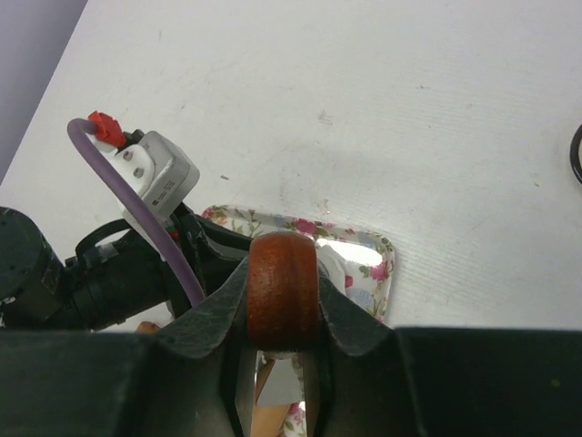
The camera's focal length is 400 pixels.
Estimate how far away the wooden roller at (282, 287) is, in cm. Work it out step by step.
Real span ≈ 2.6 cm
Opposite edges: (281, 232), (284, 350)
Span in the image = √((284 − 281)² + (350 − 232)²) = 118 px
Depth = focal length × real span / span in the image = 400 × 2.6 / 118 = 8.8 cm
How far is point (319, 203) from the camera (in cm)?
40.0
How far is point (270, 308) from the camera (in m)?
0.083
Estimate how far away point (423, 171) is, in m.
0.368
